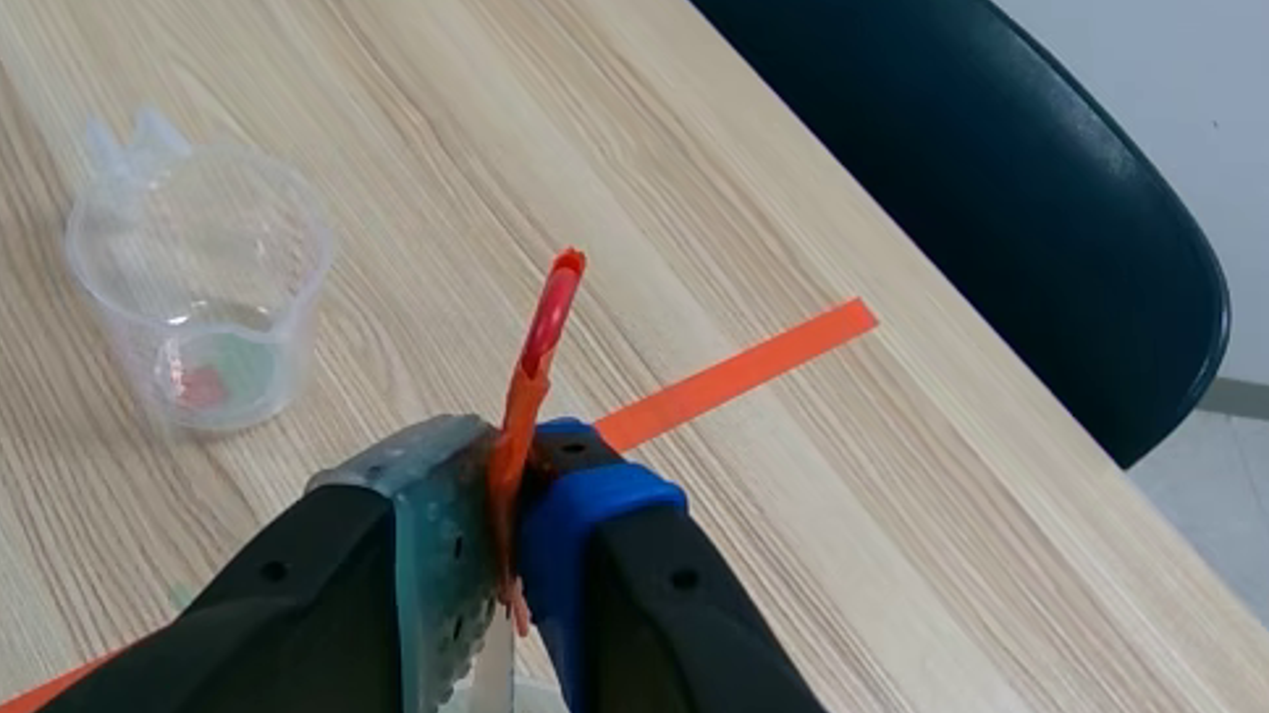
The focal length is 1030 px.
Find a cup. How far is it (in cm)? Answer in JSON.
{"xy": [197, 242], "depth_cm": 47.5}
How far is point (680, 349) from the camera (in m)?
0.51
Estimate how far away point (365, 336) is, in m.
0.47
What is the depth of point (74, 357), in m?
0.43
